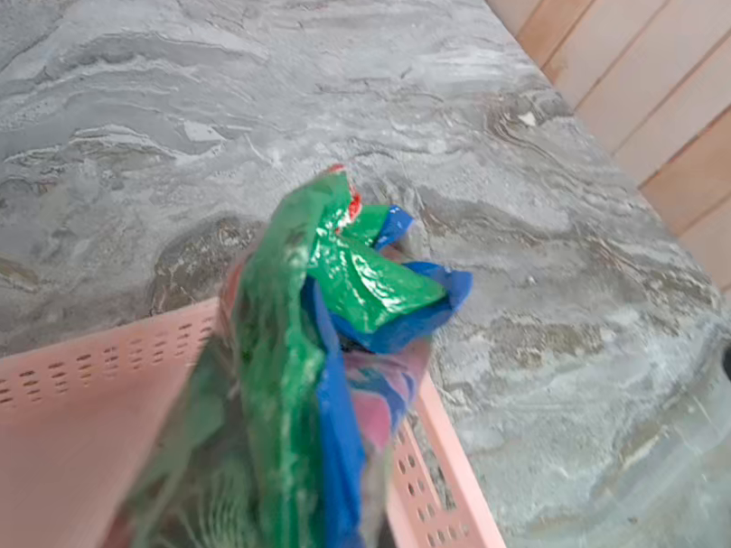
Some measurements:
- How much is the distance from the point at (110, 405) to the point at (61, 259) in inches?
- The direct distance between the point at (110, 405) and the point at (61, 259) works out to 4.4 inches.
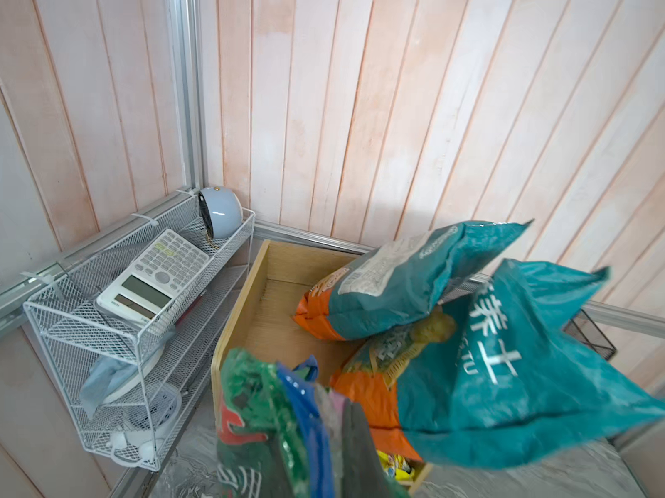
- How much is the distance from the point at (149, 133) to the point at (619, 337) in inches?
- The direct distance between the point at (149, 133) and the point at (619, 337) works out to 40.9 inches.
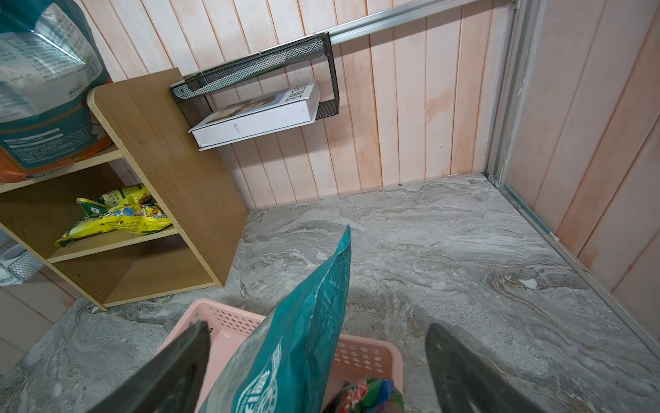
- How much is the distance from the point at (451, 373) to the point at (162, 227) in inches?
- The direct distance between the point at (451, 373) and the point at (162, 227) works out to 19.8 inches.
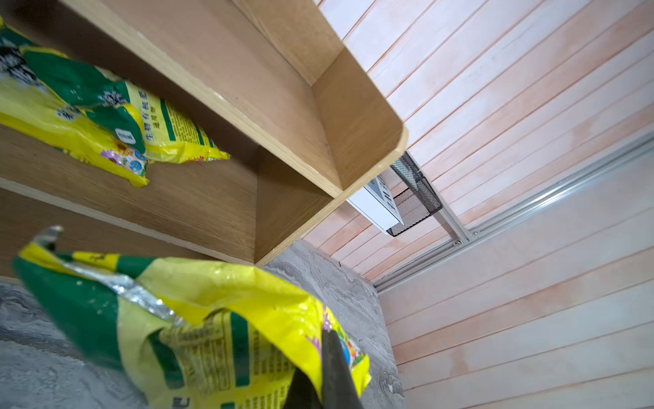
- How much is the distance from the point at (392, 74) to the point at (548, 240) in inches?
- The direct distance between the point at (392, 74) and the point at (548, 240) works out to 25.3 inches.
